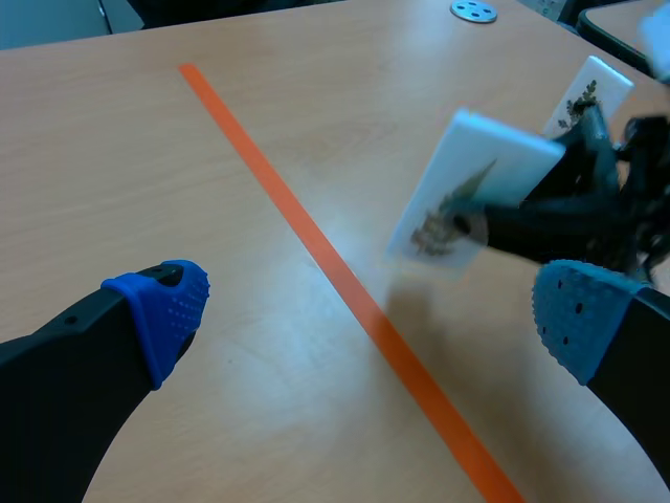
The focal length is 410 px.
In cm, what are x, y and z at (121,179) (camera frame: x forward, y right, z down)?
(34.2, -18.1, -6.7)

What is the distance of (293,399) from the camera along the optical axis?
0.254 metres

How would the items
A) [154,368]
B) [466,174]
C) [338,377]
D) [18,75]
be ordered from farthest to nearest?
[18,75]
[338,377]
[466,174]
[154,368]

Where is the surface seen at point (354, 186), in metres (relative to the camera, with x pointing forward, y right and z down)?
(0.372, 0.014, -0.066)

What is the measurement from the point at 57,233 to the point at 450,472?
12.53 inches

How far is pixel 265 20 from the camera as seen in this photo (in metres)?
0.534

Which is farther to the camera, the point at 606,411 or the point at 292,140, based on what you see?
the point at 292,140

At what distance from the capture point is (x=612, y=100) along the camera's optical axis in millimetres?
388

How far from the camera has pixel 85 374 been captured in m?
0.072

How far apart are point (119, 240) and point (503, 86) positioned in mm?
470

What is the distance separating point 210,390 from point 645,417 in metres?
0.226

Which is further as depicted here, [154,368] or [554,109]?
[554,109]

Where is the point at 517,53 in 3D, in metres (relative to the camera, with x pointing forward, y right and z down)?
(0.572, 0.252, -0.289)

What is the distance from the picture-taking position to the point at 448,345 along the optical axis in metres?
0.288

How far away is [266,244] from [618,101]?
1.162 feet

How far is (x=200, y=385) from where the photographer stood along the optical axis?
25.3 centimetres

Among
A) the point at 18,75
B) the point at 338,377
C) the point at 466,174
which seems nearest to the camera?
the point at 466,174

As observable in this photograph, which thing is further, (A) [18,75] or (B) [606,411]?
(A) [18,75]

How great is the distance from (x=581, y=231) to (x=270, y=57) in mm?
415

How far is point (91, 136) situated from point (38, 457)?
1.245 ft

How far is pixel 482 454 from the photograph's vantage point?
24.8 cm

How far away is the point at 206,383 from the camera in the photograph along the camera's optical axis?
0.834 feet

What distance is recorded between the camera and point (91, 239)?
30.4 cm
